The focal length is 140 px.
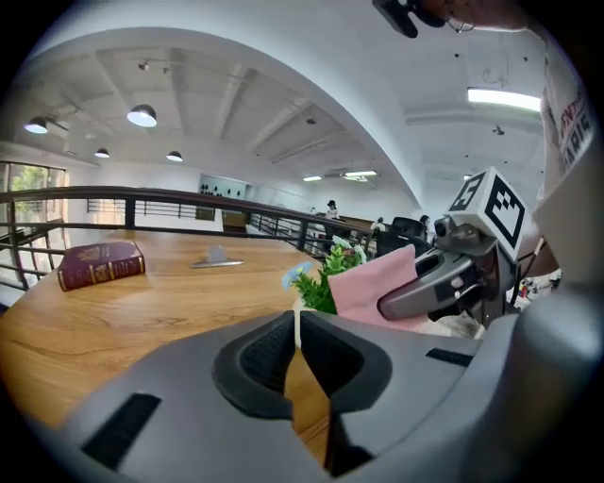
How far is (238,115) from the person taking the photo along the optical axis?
3.084 meters

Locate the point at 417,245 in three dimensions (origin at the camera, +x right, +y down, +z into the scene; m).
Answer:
(1.031, 0.032, 1.033)

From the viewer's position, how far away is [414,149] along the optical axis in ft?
8.093

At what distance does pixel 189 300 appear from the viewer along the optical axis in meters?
0.238

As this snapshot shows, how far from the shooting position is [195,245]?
543 millimetres

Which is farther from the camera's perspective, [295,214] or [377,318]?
[295,214]

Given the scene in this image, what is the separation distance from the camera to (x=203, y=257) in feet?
1.489

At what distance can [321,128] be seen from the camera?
3197 millimetres

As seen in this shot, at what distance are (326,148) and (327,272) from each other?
4949 mm

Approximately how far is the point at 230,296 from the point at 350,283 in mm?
269

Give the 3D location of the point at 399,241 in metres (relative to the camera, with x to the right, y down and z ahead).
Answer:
(0.929, -0.010, 1.159)

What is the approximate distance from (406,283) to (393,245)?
1.346 metres

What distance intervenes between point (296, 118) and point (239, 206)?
11.883 feet

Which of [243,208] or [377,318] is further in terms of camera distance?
[243,208]

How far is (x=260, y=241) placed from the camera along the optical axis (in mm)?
886

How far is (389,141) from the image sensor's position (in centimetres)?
172.7
